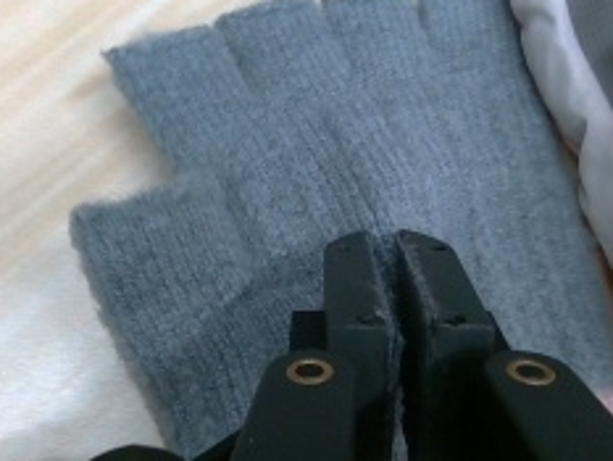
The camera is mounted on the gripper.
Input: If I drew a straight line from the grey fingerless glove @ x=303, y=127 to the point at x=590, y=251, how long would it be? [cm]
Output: Approx. 6.7 cm
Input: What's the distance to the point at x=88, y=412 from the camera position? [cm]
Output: Approx. 11.3 cm
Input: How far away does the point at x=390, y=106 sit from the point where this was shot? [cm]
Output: Approx. 12.5 cm
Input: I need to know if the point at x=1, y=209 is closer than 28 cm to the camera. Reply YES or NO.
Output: YES
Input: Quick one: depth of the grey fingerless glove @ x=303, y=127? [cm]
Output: Approx. 12.0 cm
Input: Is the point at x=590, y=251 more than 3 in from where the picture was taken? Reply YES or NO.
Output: YES
